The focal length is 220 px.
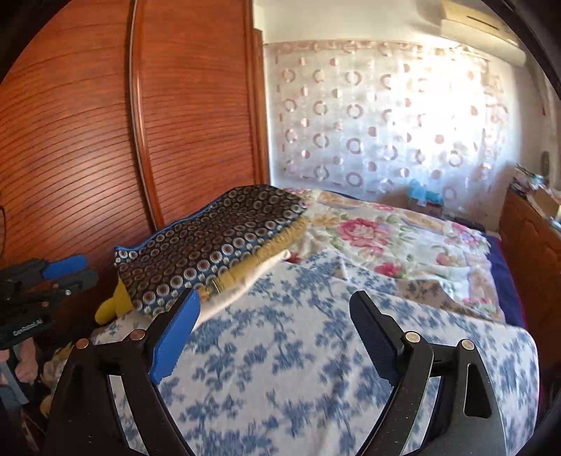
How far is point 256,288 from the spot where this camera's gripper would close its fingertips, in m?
0.204

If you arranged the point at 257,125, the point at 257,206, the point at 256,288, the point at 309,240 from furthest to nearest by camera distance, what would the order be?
the point at 257,125 > the point at 309,240 > the point at 257,206 > the point at 256,288

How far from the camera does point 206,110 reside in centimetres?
80.4

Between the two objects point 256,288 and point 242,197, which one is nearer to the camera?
point 256,288

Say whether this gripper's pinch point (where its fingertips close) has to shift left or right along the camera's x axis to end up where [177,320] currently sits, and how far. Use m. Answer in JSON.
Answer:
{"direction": "left", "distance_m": 0.045}

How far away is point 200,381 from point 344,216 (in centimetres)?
102.5

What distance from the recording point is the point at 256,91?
1.023 meters

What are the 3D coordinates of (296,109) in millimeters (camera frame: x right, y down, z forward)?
(195, -1147, 1776)

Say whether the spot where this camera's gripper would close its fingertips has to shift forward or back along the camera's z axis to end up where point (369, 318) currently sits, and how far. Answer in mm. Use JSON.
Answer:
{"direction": "back", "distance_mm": 46}

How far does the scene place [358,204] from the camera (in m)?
1.178

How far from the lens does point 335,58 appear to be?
1.349 m

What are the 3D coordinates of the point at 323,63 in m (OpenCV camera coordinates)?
(0.418, -1.471, 1.425)

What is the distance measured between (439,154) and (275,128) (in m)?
1.555

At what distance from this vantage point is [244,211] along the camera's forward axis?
40.2cm

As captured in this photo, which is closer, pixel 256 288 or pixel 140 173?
pixel 256 288

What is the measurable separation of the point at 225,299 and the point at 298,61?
2.073 m

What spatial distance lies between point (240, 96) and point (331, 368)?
1.169 meters

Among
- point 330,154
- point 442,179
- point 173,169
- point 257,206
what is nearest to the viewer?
point 257,206

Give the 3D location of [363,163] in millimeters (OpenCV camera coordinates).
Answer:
(765, -601, 1704)

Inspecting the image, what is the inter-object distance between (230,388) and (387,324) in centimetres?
19.2

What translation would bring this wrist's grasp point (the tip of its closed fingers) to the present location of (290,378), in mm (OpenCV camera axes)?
(15, 122, 67)

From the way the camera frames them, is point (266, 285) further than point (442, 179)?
No

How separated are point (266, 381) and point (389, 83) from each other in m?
1.954

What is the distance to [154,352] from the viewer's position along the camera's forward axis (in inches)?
2.42

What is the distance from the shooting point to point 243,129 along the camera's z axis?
1052 millimetres

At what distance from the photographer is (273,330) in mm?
256

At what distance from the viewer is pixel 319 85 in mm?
1555
